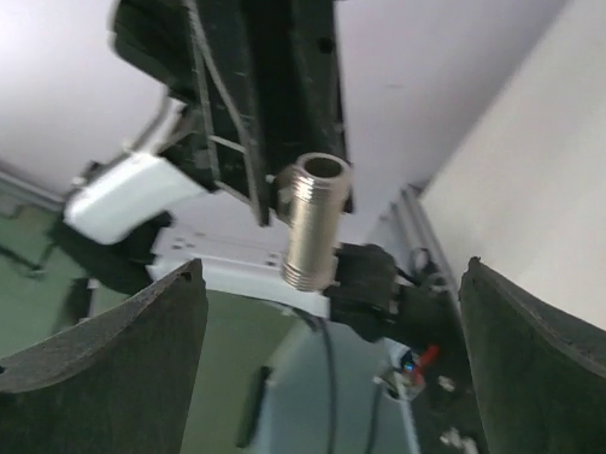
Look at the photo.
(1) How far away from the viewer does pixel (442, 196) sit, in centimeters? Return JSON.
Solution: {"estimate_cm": 73.5}
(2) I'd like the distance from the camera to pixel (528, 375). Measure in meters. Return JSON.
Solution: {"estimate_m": 0.095}
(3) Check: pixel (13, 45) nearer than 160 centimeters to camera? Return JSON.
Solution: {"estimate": true}
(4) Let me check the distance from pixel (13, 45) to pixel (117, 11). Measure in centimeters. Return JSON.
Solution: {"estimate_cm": 51.0}
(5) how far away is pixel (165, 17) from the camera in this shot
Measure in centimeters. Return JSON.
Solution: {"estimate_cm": 31.0}
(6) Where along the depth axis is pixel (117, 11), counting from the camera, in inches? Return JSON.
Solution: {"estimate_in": 12.2}
